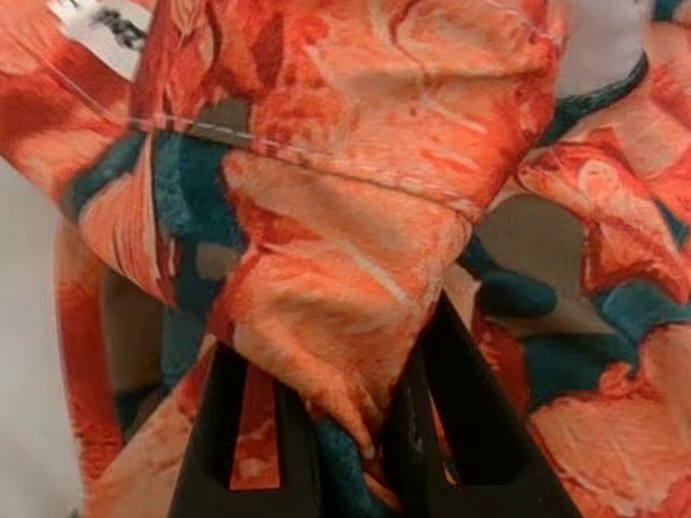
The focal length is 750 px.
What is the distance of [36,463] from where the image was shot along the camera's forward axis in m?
0.187

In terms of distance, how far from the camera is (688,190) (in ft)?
0.833

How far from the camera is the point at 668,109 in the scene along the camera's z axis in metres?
0.269

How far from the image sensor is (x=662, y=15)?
0.969 feet

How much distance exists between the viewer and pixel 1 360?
0.191m

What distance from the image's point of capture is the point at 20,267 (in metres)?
0.196

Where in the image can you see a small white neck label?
(104, 24)
